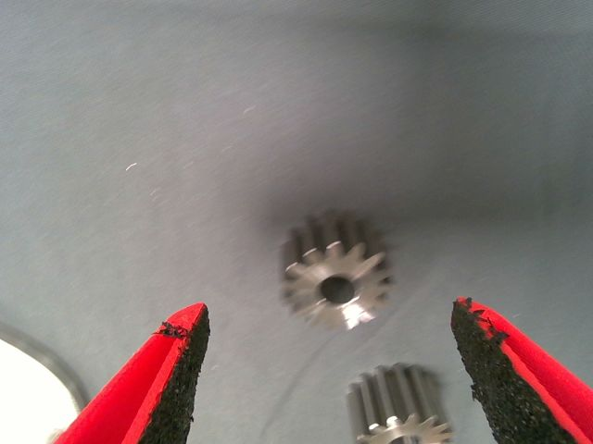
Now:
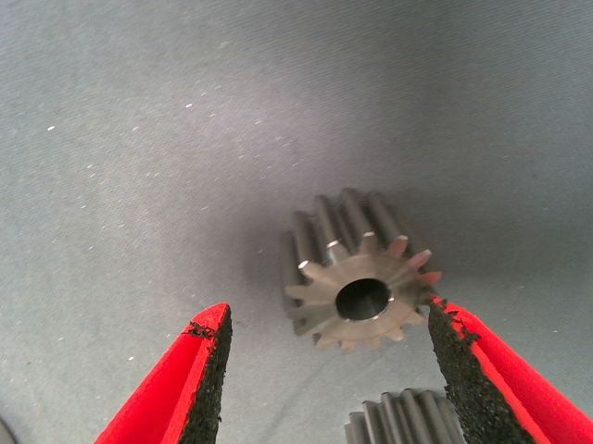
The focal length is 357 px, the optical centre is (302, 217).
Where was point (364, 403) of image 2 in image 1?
[361, 375]
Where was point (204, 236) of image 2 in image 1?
[234, 240]
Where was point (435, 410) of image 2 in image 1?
[419, 382]
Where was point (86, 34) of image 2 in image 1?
[157, 106]
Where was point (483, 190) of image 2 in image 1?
[444, 204]
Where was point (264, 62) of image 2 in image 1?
[277, 119]
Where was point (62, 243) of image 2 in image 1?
[132, 246]
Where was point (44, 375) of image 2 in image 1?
[114, 345]
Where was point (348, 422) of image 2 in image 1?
[349, 392]
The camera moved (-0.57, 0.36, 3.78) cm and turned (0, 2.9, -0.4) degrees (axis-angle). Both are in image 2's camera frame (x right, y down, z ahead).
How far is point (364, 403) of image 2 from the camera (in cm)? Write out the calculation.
Match in image 1: (361, 375)
Lens distortion: small
Without the rotation = (361, 375) rotated by (0, -2.9, 0.4) degrees = (341, 374)
Disparity in y = 374 - 403 = -29 px
Pixels from centre = 374 - 217 = 157 px
Depth = (focal length * move down - pixels from centre * move ahead) / disparity = (357 * 0.36 - 157 * 3.78) / (-29) = (128.52 - 593.46) / (-29) = -464.94 / (-29) = 16.0 cm
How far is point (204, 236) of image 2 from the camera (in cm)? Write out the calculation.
Match in image 1: (234, 240)
Lens distortion: small
Without the rotation = (234, 240) rotated by (0, -2.9, 0.4) degrees = (215, 240)
Disparity in x = 215 - 204 = 11 px
Pixels from centre = 215 - 302 = -87 px
Depth = (focal length * move right - pixels from centre * move ahead) / disparity = (357 * (-0.57) - (-87) * 3.78) / 11 = (-203.49 - (-328.86)) / 11 = 125.37 / 11 = 11.4 cm
